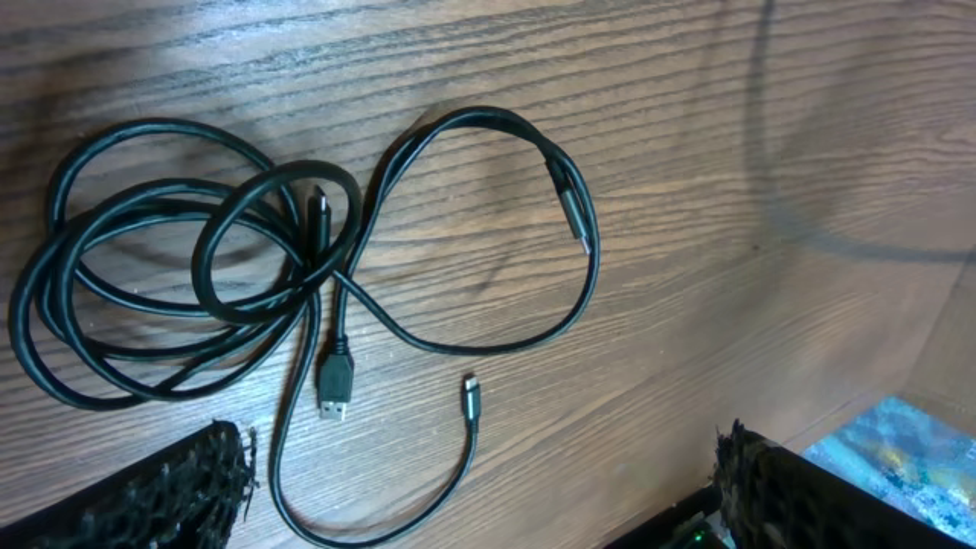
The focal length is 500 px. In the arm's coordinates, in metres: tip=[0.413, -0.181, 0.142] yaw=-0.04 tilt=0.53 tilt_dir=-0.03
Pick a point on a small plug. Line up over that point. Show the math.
Small plug: pixel (337, 366)
Spot straight below the gripper: (315, 226)
Gap right in the image ≈ 0.001 m
Gap up in the image ≈ -0.074 m
Image right, in the arm's axes = (cos(yaw), sin(yaw)) = (cos(-0.04), sin(-0.04)) = (0.999, -0.040)
Image up, in the arm's axes = (-sin(yaw), cos(yaw)) = (0.040, 0.999)
Move = gap right × image right + gap up × image up = 0.001 × (0.999, -0.040) + (-0.074) × (0.040, 0.999) = (-0.002, -0.074) m
New position = tip + move = (0.413, -0.181) + (-0.002, -0.074) = (0.411, -0.255) m
Length of the move = √((-0.002)² + (-0.074)²) = 0.074 m
Already lined up (within 0.02 m)? 0.074 ≥ 0.02, so no
